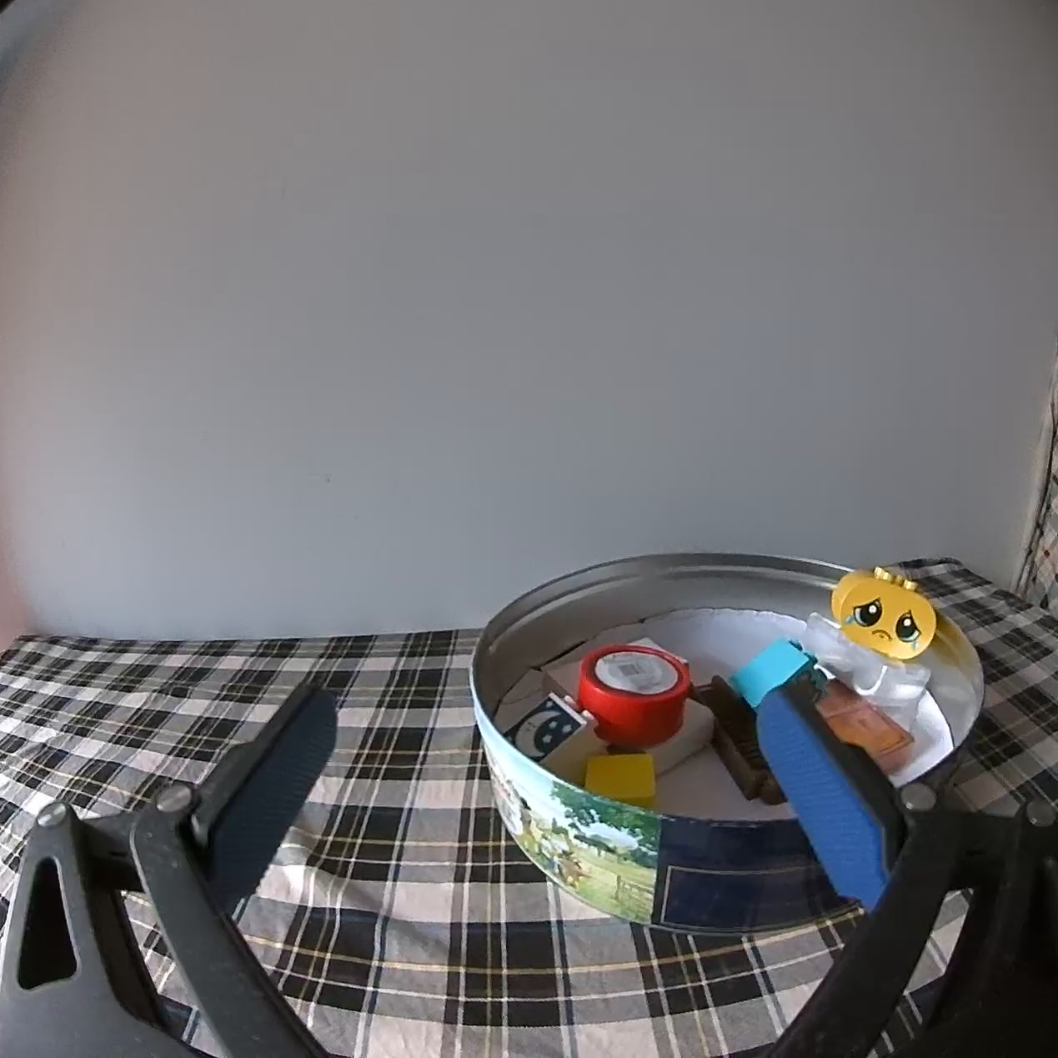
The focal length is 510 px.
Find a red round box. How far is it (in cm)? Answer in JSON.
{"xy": [634, 700], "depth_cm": 21.3}
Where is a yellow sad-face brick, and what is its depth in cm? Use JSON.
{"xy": [884, 614], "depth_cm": 22.0}
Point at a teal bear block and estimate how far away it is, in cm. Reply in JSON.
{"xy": [771, 671], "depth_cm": 23.8}
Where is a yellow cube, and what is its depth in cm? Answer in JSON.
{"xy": [621, 777], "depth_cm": 19.7}
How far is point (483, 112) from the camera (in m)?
0.30
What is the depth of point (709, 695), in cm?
27.1
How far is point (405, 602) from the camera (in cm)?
44.3
